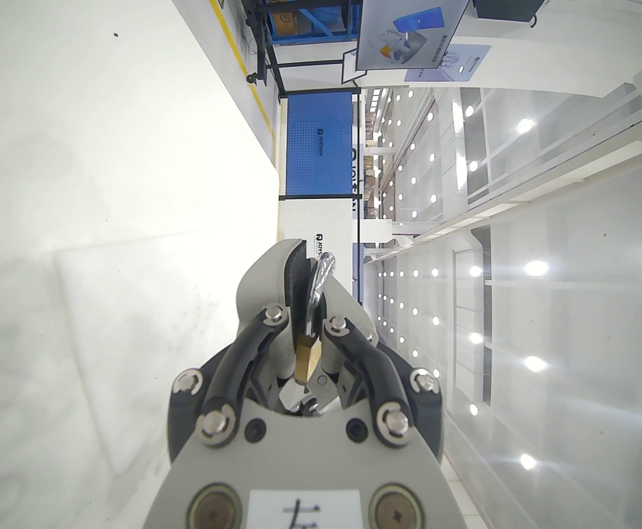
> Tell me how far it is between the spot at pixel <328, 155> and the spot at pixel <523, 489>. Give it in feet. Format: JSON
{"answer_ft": 28.5}
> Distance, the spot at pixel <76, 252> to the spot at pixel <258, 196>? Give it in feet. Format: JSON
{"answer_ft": 1.4}
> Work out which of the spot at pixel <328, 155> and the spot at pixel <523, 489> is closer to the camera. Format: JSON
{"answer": "spot at pixel <328, 155>"}
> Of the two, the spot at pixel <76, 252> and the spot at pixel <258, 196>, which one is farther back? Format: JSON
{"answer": "spot at pixel <258, 196>"}
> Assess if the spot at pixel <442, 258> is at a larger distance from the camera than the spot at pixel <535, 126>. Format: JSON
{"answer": true}
